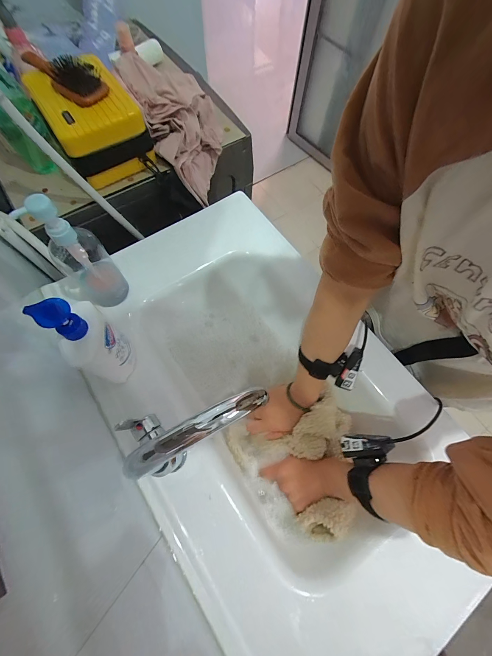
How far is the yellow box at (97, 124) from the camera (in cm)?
52.1
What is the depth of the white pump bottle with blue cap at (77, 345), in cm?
38.8
